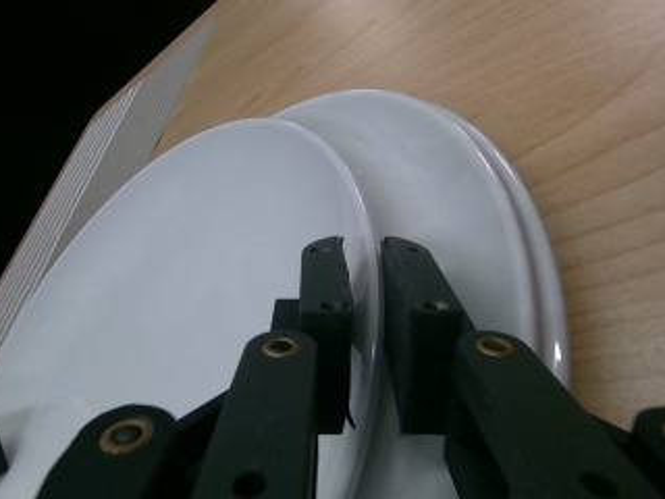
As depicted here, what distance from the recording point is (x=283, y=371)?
0.062 m

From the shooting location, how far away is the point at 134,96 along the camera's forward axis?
53.1 cm

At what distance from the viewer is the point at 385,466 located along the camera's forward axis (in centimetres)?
8.2

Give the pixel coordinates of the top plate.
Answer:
(198,302)

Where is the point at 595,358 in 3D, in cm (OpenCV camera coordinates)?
(5.3, 2.2, 9.2)

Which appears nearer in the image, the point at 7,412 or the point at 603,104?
the point at 603,104

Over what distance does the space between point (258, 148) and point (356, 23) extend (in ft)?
0.362

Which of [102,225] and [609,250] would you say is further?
[102,225]

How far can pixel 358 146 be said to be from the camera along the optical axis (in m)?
0.156

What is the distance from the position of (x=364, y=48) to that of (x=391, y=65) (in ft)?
0.098

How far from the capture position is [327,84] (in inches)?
8.81

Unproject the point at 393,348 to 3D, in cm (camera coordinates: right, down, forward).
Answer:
(1.1, 1.8, 8.4)

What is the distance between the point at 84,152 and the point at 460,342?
624mm

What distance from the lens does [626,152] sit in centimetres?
10.8

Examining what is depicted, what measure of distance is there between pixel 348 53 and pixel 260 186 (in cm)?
9.8

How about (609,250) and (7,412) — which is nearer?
(609,250)

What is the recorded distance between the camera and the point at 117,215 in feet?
0.686

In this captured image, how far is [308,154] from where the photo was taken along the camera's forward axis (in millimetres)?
150
